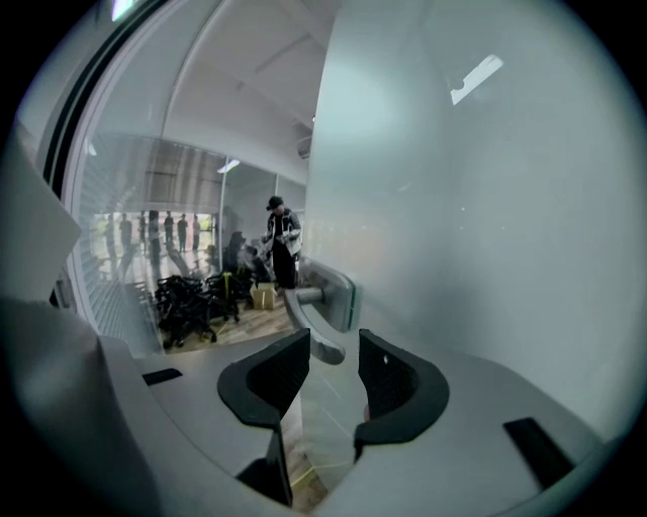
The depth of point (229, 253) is 207.5 centimeters.
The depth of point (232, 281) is 156.5 centimeters.
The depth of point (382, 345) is 7.2 centimeters.
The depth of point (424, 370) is 4.9 centimeters.
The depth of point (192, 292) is 122.2 centimeters.
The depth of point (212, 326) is 116.7 centimeters.
